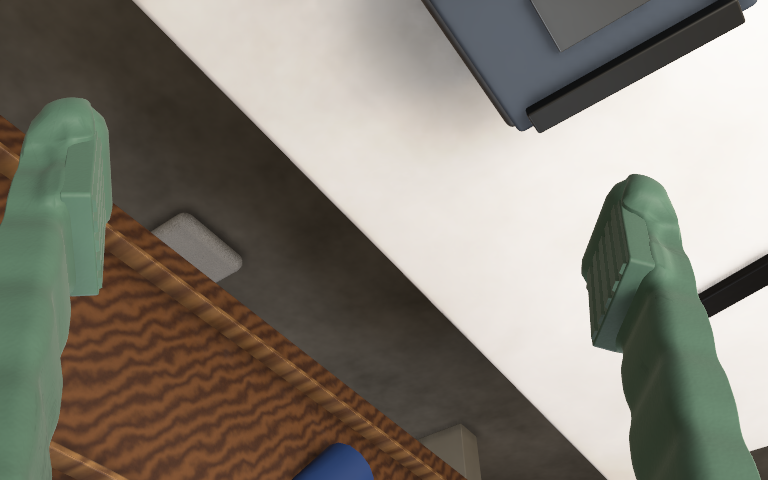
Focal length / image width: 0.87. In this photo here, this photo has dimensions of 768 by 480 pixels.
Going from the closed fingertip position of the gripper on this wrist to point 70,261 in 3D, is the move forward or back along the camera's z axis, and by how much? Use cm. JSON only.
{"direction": "back", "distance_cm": 4.1}

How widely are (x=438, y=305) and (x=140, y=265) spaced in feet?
1.664

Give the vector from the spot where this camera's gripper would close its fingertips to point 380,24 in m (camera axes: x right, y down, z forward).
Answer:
(0.001, -0.251, 0.645)

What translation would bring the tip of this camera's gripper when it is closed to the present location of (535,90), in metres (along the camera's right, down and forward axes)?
(0.166, -0.145, 0.534)

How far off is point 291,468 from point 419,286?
1.382ft

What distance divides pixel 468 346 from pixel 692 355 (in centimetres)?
233.4

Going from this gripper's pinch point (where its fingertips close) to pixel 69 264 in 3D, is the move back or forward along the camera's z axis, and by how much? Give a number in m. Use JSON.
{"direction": "back", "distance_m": 0.041}

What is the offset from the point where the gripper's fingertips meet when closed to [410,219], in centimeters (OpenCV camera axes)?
(4.7, -1.9, 85.9)

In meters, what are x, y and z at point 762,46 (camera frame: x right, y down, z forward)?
(0.475, -0.243, 0.843)

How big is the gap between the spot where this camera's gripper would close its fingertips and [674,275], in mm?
78

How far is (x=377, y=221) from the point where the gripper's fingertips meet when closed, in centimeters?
86.2

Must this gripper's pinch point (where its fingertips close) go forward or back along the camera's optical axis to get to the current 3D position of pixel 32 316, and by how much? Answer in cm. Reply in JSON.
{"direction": "back", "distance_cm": 7.5}

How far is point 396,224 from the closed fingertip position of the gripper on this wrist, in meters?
0.867

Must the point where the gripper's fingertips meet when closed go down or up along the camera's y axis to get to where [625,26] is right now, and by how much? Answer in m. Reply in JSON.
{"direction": "up", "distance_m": 0.198}

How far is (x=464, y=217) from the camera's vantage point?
3.390 ft

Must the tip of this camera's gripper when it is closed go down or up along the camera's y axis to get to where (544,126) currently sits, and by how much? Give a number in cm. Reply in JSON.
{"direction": "up", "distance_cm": 10.9}

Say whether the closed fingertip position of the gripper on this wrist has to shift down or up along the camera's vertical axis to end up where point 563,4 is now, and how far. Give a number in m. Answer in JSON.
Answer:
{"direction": "up", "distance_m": 0.211}

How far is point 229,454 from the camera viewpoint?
1118mm

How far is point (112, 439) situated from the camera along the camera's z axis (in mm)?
944

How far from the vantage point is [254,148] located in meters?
1.827
